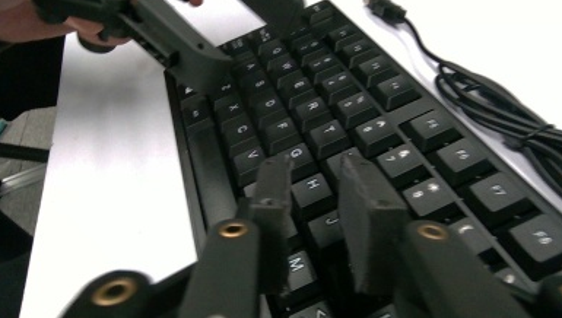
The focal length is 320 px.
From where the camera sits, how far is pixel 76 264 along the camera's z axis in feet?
0.521

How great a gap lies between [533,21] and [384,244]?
8.18 inches

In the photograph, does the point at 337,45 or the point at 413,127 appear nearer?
the point at 413,127

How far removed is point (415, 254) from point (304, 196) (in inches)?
2.84

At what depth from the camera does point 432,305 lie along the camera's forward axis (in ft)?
0.174

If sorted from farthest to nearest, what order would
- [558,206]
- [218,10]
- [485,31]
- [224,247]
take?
[218,10] → [485,31] → [558,206] → [224,247]

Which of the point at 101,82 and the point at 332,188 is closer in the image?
the point at 332,188

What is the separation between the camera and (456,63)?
182 mm

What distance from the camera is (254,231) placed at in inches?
2.72

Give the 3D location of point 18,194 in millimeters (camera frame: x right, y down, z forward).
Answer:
(-957, 130, 1155)

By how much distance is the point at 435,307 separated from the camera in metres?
0.052

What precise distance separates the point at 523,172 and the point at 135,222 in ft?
0.614

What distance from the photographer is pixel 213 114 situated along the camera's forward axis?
18.2 centimetres

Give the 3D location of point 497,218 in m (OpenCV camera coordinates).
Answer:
(0.076, 0.021, 0.110)

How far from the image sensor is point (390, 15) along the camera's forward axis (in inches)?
8.43

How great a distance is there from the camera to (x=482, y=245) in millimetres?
105

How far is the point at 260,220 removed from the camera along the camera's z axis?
73 millimetres

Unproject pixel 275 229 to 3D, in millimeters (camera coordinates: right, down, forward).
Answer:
(-1, 16, 73)

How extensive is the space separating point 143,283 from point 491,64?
205mm

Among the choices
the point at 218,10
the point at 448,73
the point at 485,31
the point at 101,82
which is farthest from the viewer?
the point at 218,10

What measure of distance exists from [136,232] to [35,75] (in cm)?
117.5

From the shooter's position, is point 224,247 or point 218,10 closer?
point 224,247

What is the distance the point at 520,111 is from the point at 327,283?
0.122 metres
